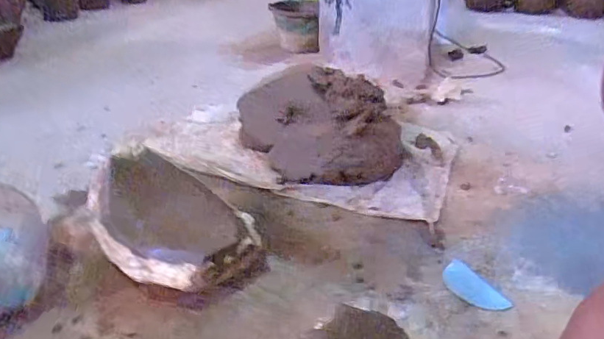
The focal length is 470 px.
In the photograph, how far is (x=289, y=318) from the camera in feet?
2.176

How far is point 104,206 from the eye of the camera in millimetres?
752

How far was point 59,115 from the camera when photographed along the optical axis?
5.549 ft

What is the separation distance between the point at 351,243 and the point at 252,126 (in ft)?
1.442

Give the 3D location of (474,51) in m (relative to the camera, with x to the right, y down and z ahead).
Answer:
(0.726, -0.497, 1.943)

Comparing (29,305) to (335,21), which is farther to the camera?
(335,21)

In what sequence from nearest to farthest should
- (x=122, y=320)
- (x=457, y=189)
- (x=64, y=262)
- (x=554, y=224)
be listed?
1. (x=122, y=320)
2. (x=64, y=262)
3. (x=554, y=224)
4. (x=457, y=189)

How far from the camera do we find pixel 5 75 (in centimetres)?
164.6

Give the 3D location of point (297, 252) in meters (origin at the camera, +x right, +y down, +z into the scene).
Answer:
(-0.007, 0.138, 0.774)

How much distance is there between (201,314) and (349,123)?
0.485 metres

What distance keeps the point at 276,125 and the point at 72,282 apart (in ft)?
1.725

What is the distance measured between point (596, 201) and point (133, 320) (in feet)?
2.872

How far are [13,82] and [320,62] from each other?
1055 mm

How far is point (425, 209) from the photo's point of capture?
0.875 metres

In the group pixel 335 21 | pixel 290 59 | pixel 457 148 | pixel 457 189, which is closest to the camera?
pixel 457 189

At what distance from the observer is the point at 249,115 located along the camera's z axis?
1.141m

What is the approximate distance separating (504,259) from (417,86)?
3.091 ft

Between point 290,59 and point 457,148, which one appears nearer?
point 457,148

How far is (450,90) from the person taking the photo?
1.427 m

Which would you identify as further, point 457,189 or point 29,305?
point 457,189

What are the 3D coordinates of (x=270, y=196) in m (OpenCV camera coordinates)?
(-0.062, 0.054, 0.924)

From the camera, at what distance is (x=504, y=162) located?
1077 mm

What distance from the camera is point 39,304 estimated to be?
0.653 metres
